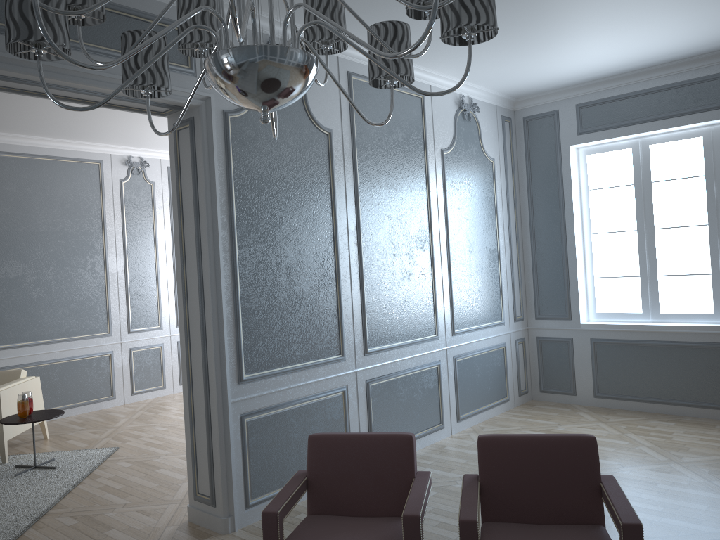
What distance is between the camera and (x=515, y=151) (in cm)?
571

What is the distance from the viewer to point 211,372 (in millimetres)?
3196

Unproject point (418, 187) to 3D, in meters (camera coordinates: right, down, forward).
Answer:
(0.42, -0.52, 4.55)

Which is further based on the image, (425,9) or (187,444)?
(187,444)

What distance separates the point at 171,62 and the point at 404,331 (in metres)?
2.31

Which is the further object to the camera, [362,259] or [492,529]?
[362,259]

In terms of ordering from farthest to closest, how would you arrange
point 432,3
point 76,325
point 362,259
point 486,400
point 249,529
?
point 76,325 > point 486,400 > point 362,259 > point 249,529 > point 432,3

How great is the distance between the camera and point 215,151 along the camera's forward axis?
127 inches

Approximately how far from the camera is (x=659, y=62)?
4.80 meters

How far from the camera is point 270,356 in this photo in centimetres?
343

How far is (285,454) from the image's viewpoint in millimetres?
3475

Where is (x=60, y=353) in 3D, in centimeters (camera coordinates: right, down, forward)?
(-295, 93, 613)

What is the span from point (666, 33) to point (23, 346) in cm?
596

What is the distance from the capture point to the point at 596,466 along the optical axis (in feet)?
7.64

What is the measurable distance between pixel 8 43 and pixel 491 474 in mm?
2092

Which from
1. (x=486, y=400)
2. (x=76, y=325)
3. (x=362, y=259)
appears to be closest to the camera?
(x=362, y=259)

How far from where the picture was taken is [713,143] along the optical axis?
15.9ft

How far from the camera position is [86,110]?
1.25 metres

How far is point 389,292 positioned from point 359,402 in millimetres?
764

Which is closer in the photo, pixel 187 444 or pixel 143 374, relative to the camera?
pixel 187 444

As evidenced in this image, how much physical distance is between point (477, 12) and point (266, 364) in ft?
8.28

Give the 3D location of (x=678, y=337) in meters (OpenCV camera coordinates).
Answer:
(2.49, 0.62, 4.88)

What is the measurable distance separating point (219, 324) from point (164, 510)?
47.3 inches
